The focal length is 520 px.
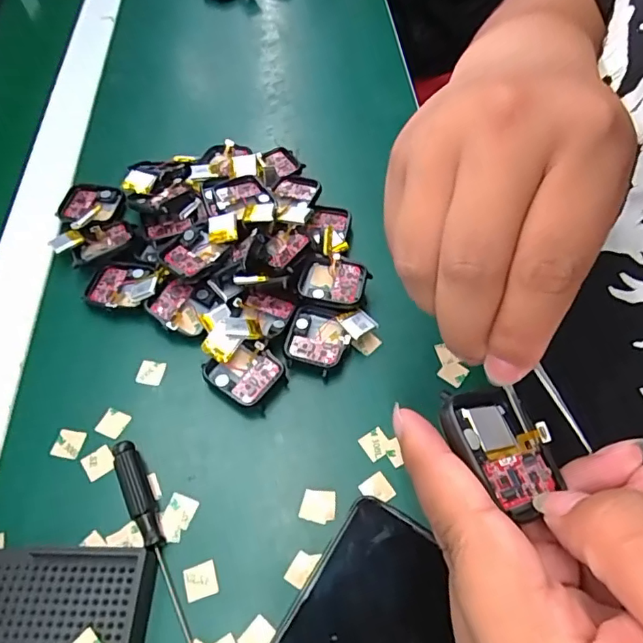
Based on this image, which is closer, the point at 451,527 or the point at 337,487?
the point at 451,527

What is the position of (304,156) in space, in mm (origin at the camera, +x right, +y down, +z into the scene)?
(-15, -141, 438)

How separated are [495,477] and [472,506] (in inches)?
0.98

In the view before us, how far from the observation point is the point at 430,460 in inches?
6.19

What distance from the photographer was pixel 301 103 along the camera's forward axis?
1.566 feet

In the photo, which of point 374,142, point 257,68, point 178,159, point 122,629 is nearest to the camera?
point 122,629

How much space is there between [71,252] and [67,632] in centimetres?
23.4

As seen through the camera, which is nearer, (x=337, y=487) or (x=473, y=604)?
(x=473, y=604)

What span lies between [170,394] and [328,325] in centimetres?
10.7

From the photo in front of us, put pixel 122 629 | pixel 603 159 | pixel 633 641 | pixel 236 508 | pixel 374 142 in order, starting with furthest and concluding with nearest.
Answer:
pixel 374 142
pixel 236 508
pixel 122 629
pixel 603 159
pixel 633 641

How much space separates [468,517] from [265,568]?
0.536 feet

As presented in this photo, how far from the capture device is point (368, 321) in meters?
0.33

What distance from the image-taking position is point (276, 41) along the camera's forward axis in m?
0.53

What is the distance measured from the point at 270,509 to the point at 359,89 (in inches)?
15.43

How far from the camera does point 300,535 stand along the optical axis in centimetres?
27.8

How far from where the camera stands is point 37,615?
0.25 meters

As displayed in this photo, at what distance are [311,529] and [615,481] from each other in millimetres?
162

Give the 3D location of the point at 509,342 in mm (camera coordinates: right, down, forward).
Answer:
(61, 7, 167)

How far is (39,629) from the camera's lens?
245mm

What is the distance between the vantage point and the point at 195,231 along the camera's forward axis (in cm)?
35.0

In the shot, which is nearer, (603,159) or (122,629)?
(603,159)

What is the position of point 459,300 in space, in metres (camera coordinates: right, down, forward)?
(0.044, -0.007, 0.164)

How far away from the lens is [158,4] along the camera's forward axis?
22.34 inches
